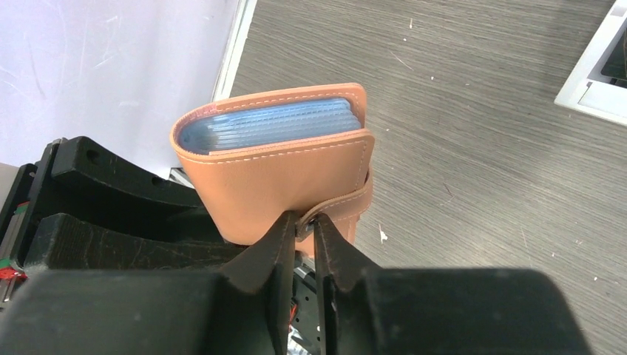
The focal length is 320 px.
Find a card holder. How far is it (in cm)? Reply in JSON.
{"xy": [273, 147], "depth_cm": 11.5}
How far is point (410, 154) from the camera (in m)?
0.362
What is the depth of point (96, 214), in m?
0.146
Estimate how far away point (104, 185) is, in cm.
14.1
